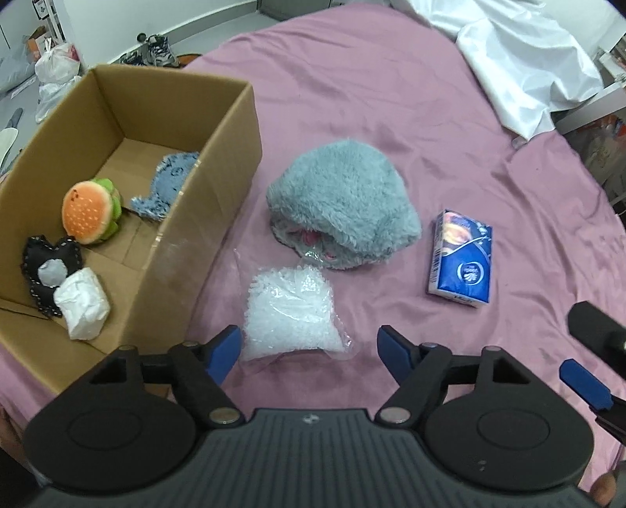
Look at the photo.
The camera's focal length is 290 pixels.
In the camera's view, should the gripper head left or right to get from the blue-grey plush near (168,182) to the blue tissue pack? Answer: right
From the viewpoint of someone looking back toward the camera, is the blue tissue pack left of the blue-grey plush near (168,182)? Answer: yes
Would the cardboard box near (219,188) mostly fit inside a crop of the image's right half? Answer: no
